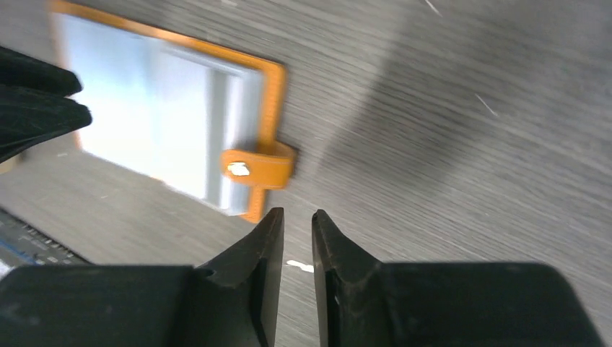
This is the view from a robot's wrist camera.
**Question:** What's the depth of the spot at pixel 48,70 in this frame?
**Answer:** about 14.8 cm

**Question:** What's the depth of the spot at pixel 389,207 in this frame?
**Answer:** about 17.1 cm

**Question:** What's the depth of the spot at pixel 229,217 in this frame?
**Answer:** about 22.1 cm

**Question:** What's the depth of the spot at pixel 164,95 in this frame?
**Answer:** about 18.1 cm

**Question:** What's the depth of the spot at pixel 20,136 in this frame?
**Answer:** about 14.3 cm

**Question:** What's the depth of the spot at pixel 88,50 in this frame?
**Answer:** about 18.9 cm

